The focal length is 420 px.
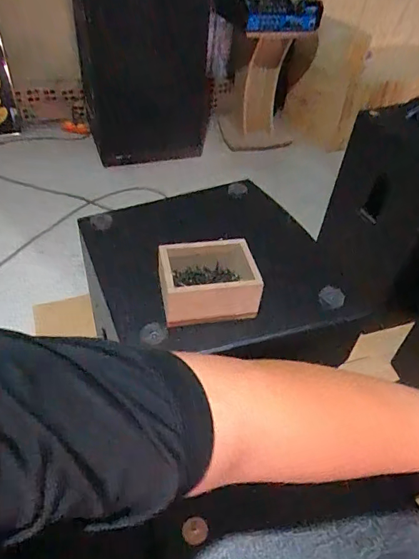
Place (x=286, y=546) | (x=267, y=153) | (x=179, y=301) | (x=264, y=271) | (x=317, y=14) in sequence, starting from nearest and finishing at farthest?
(x=286, y=546)
(x=179, y=301)
(x=264, y=271)
(x=317, y=14)
(x=267, y=153)

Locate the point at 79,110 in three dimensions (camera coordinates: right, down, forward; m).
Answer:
(-0.606, -0.786, 1.975)

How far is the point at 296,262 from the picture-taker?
99.5cm

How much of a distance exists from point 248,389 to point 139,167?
202.1 cm

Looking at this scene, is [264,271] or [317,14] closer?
[264,271]

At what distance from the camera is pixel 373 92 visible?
6.806 feet

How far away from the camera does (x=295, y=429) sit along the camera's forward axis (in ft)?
0.925

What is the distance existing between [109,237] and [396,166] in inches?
36.49

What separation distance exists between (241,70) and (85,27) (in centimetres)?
78.7

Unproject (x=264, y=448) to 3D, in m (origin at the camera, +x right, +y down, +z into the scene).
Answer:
(0.037, 0.112, 0.280)

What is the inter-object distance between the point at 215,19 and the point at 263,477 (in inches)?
65.97

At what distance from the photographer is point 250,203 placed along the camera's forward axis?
882 mm

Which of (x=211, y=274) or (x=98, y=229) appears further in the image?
(x=98, y=229)

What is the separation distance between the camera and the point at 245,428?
0.271 m

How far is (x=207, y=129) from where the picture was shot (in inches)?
74.43

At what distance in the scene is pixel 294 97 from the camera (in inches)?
84.67

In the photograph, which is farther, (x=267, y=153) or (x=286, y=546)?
(x=267, y=153)

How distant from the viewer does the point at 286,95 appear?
2186 mm

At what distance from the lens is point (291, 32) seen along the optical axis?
1722mm

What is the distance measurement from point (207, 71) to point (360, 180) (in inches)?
42.63

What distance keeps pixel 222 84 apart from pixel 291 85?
0.393 m

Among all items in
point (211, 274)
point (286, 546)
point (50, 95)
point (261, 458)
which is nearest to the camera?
point (261, 458)

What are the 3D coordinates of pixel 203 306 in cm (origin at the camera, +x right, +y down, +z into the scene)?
(-0.9, 3.9, 61.1)
